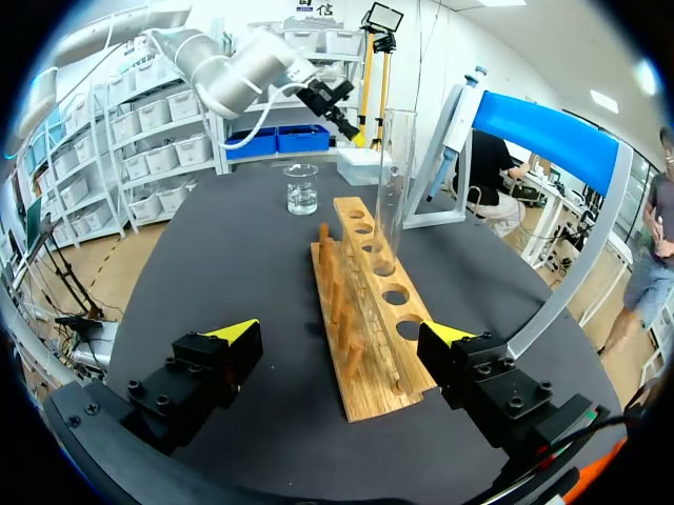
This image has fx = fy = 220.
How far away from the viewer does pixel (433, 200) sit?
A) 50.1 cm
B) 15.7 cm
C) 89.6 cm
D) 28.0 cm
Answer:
A
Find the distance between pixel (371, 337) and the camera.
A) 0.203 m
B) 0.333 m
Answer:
A
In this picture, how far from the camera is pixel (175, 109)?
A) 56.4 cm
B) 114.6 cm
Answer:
B
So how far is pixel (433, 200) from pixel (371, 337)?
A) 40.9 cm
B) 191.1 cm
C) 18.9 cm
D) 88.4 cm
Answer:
A
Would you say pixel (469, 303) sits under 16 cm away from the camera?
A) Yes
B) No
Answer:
B
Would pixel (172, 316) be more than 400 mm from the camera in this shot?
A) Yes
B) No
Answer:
B
